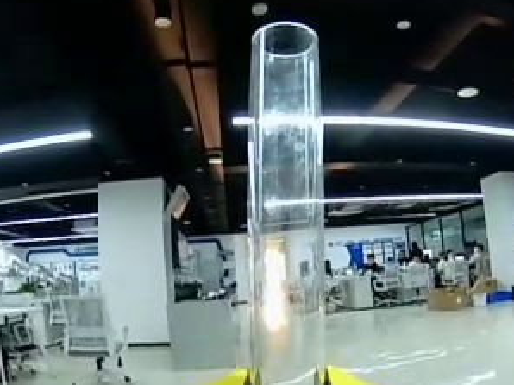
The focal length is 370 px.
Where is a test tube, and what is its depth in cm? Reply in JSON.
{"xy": [287, 132], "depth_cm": 9.8}
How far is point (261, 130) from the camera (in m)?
0.098
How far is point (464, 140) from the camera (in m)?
4.942
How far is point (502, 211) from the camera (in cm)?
559.2
